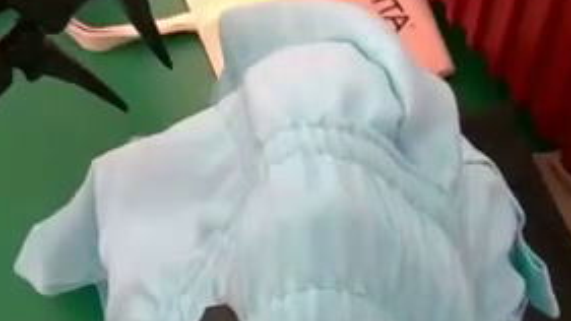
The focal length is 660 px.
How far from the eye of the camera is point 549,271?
0.413m

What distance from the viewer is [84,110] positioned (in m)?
0.634

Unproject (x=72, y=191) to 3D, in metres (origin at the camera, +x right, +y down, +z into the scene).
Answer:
(-0.192, 0.027, 0.574)

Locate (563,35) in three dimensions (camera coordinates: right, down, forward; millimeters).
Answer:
(165, -74, 447)

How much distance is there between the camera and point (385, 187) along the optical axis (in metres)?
0.121

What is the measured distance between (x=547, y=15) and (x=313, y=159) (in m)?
0.374

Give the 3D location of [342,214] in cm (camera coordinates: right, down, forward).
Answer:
(0.9, 0.9, 10.8)

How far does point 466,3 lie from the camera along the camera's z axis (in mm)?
566

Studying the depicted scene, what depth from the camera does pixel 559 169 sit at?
49.9cm

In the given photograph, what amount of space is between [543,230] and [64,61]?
0.331m

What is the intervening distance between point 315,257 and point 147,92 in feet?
1.837

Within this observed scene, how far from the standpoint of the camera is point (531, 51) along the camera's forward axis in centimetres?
48.1

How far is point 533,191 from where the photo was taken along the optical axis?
447 millimetres

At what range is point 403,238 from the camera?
0.113 meters

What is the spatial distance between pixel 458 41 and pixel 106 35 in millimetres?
332

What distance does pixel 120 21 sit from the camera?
2.308 feet
